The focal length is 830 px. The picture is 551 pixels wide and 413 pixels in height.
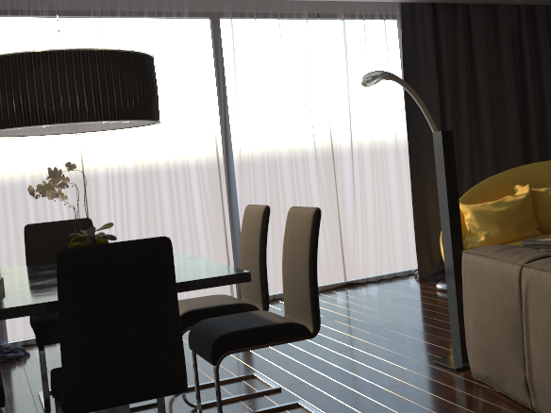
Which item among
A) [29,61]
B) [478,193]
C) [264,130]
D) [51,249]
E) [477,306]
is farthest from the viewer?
[264,130]

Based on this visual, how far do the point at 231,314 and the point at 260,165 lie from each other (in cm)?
304

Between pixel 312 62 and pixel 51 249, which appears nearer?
pixel 51 249

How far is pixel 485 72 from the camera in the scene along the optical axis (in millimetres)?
7706

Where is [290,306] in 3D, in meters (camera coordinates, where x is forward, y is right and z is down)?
(3.95, 0.07, 0.47)

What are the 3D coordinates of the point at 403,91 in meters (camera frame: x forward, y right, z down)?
(7.84, 1.22, -1.10)

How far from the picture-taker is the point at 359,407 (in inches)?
154

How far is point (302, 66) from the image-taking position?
7330 mm

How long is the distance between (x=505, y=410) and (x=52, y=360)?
3.34m

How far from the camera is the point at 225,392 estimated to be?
4.46 metres

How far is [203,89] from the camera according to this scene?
6.98m

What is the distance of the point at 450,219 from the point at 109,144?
326 centimetres

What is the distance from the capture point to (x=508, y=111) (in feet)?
25.9

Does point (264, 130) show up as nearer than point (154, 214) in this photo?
No

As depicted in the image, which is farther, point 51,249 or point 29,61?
point 51,249

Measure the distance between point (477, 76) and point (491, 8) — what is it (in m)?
0.73

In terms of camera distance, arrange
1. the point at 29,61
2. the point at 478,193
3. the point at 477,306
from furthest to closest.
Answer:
the point at 478,193, the point at 477,306, the point at 29,61

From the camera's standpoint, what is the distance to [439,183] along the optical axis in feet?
14.6

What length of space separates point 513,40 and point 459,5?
0.80 meters

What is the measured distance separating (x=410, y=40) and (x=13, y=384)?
4395 millimetres

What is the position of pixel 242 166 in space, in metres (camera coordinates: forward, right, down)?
(7.17, -0.27, -0.34)

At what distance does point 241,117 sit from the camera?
7.14m

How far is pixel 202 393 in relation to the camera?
4.50m
